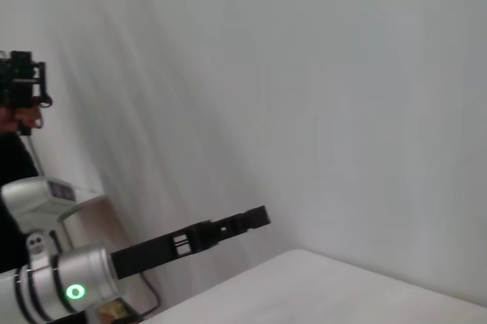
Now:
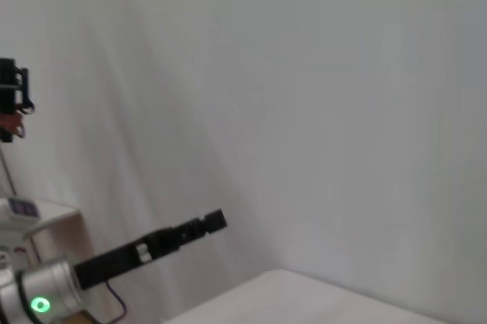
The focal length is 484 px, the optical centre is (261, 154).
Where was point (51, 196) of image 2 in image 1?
[79, 183]
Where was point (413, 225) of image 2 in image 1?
[432, 200]
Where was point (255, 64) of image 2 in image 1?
[266, 39]
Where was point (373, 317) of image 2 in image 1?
[392, 296]
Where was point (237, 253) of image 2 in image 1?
[257, 234]
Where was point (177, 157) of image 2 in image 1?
[194, 139]
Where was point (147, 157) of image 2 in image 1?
[165, 140]
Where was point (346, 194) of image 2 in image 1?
[363, 170]
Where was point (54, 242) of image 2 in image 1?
[84, 227]
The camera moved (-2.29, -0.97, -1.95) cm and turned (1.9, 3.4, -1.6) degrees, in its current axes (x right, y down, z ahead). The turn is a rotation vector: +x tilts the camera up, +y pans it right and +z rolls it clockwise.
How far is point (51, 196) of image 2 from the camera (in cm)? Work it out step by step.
In image 1: (79, 183)
Lens distortion: small
Without the rotation = (79, 183) rotated by (-1.9, -3.4, 1.6) degrees = (44, 194)
Disparity in x = 44 − 51 = -7 px, too small to triangulate
Depth ≈ 195.9 cm
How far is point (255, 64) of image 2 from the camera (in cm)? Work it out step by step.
In image 1: (266, 39)
Lens distortion: small
Without the rotation = (266, 39) rotated by (-1.9, -3.4, 1.6) degrees = (240, 56)
Disparity in x = 240 − 255 = -15 px
Pixels from centre = 240 − 261 = -21 px
Depth = (focal length × move right − pixels from centre × move ahead) ÷ disparity = (484 × (-2.29) − (-21) × (-1.95)) ÷ (-15) = (-1108.36 − 40.95) ÷ (-15) = -1149.31 ÷ (-15) = 76.6 cm
